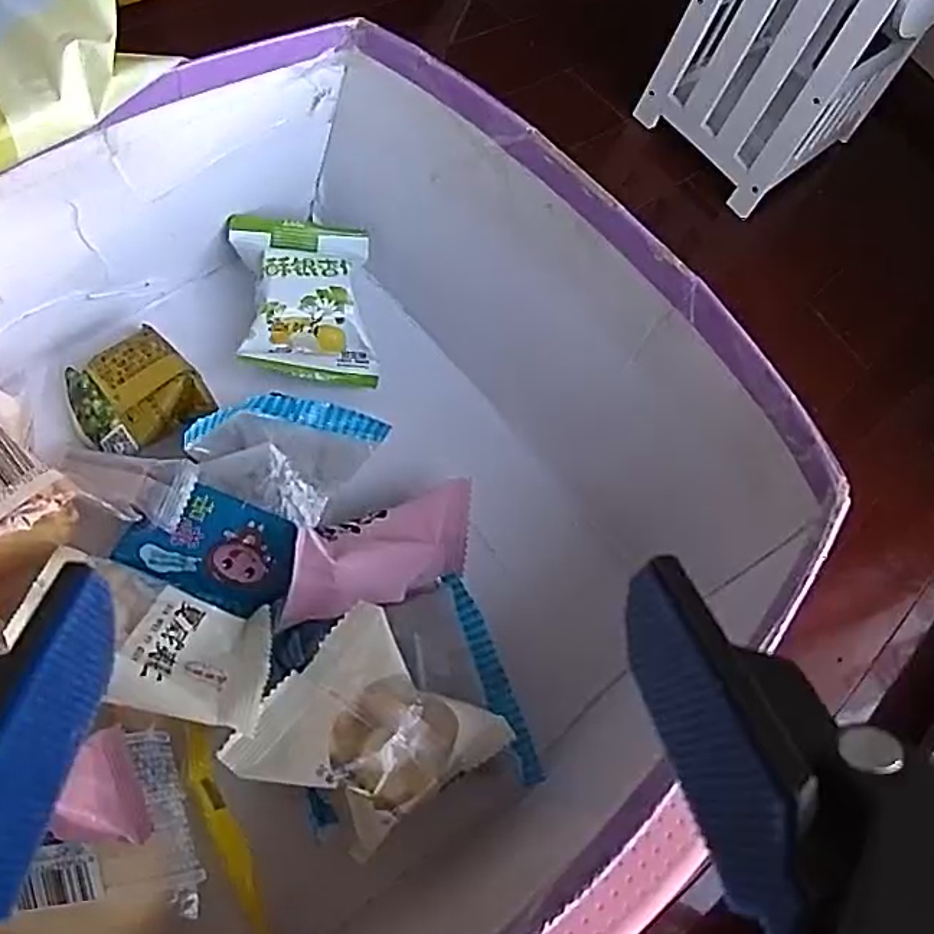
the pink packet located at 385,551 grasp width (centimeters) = 3
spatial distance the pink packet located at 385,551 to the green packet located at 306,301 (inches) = 4
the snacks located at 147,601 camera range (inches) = 10
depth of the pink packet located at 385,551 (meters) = 0.29
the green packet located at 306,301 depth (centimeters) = 34
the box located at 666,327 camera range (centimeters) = 29
